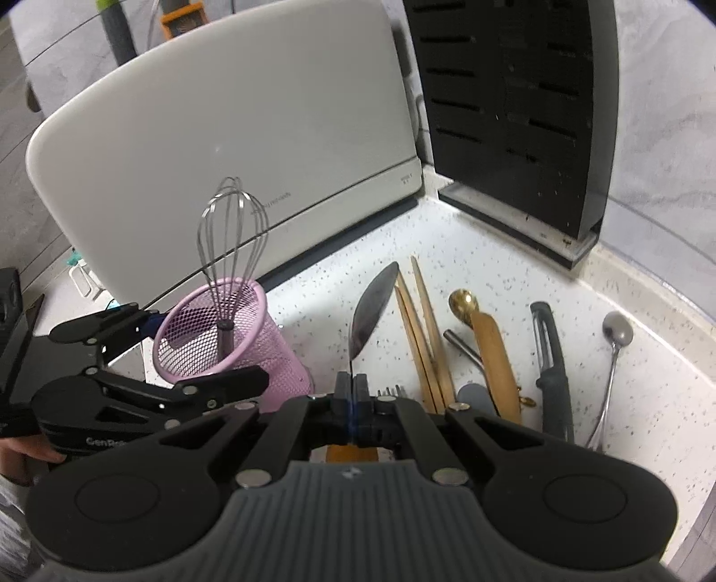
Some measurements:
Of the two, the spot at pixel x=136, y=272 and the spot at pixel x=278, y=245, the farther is the spot at pixel x=278, y=245.
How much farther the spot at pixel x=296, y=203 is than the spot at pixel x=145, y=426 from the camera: 0.22 m.
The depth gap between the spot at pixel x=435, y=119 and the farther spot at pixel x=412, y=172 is 0.12 m.
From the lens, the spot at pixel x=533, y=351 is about 0.24 m away.
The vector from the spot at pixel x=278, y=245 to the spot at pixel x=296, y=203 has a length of 0.05 m.
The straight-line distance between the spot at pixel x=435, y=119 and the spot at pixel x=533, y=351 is 0.22 m.
